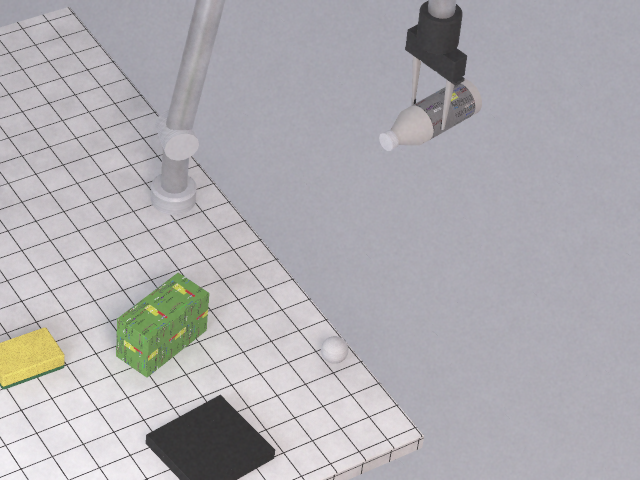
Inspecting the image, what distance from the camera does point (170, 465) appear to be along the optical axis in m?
2.938

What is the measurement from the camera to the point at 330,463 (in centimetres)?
297.9

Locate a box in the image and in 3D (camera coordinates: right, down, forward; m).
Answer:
(210, 443), at (-0.151, 0.280, 2.958)

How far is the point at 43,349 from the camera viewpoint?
304.6 cm

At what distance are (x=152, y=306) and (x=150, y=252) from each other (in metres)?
0.207

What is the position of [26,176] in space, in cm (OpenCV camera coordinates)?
(-45.7, -9.9, 334.3)

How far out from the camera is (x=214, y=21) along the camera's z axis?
10.102 ft

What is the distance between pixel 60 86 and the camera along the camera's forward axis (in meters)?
3.504

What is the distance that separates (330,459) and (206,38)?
0.631 m

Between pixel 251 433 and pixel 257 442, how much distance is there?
18 millimetres

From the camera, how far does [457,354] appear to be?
14.319 ft

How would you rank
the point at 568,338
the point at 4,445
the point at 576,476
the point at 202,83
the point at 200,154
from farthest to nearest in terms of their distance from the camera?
the point at 200,154 > the point at 568,338 > the point at 576,476 > the point at 202,83 > the point at 4,445

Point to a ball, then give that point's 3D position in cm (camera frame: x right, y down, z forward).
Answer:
(334,349), at (2.1, 15.7, 308.8)

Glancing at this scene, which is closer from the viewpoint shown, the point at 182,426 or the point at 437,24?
the point at 182,426

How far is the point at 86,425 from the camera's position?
9.806 feet

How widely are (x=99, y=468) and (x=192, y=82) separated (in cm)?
59.4

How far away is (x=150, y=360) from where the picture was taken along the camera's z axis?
119.81 inches

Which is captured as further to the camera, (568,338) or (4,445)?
(568,338)

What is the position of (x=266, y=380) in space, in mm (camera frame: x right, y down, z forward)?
(-77, 201, 3080)
